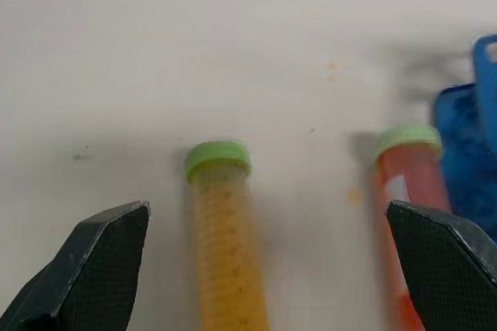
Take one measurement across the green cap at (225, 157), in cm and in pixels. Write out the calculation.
True size: about 3.1 cm
Edge pixels: (186, 163), (249, 155)
Size in the image = sqrt((249 - 186)^2 + (163 - 155)^2) = 64 px
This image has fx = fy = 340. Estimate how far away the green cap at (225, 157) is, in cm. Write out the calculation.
Depth = focal length * true size / size in the image = 340 * 3.1 / 64 = 16.5 cm
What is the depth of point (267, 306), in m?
0.151
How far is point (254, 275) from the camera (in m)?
0.145
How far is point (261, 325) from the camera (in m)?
0.136
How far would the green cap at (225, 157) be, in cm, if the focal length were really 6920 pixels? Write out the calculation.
Depth = focal length * true size / size in the image = 6920 * 3.1 / 64 = 335.2 cm
